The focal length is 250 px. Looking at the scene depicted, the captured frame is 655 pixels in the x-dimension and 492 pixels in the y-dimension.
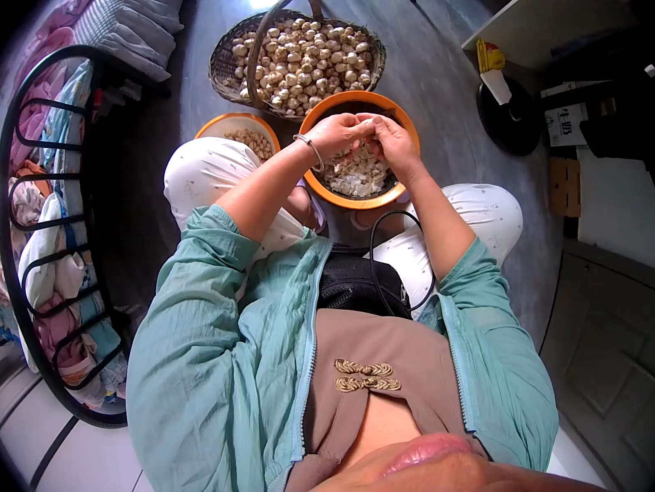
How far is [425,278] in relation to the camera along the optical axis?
0.42 m

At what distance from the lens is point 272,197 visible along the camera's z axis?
33.6cm

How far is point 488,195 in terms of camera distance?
379 millimetres

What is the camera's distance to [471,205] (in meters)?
0.39

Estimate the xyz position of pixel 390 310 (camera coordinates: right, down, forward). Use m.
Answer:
(0.091, 0.093, 0.350)

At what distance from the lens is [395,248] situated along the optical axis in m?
0.47

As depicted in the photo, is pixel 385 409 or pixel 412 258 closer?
pixel 385 409

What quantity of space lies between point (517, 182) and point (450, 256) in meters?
0.78

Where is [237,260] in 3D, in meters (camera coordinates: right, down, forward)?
(-0.120, 0.019, 0.319)

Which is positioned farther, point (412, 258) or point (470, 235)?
point (412, 258)

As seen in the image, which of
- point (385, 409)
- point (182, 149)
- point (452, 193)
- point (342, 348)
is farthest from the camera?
point (452, 193)

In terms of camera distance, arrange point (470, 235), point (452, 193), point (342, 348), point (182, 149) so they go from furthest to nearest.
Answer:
1. point (452, 193)
2. point (470, 235)
3. point (182, 149)
4. point (342, 348)

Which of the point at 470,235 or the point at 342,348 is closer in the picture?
the point at 342,348

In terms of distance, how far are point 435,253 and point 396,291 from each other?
8.9 centimetres

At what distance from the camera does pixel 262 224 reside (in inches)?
13.73

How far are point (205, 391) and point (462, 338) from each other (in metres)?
0.25

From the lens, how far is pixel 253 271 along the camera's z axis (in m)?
0.38

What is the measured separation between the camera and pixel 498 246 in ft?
1.22

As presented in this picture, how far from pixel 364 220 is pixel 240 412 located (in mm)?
687

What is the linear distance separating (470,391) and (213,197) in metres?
0.40

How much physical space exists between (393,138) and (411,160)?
4.5 centimetres

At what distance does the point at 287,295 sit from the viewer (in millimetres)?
270

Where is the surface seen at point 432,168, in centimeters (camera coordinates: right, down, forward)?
(36.6, -27.5, 80.5)
